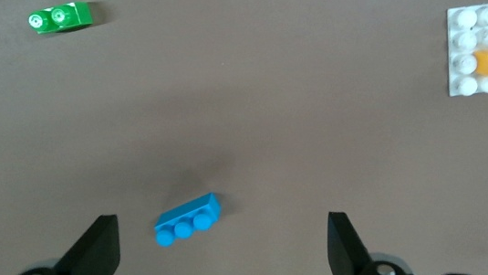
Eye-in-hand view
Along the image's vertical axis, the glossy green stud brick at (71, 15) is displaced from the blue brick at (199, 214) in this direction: up.
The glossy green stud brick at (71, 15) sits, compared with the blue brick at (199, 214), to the left in the photo.
